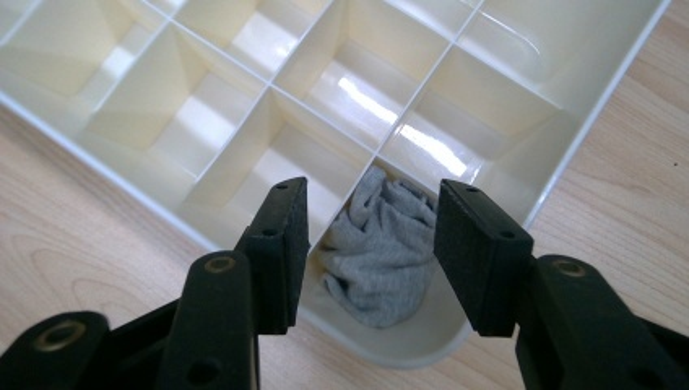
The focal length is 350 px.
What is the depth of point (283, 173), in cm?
20.1
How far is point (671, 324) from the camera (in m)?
0.19
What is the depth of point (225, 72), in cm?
19.2
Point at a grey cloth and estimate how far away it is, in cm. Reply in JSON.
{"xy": [381, 252], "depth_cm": 16.6}
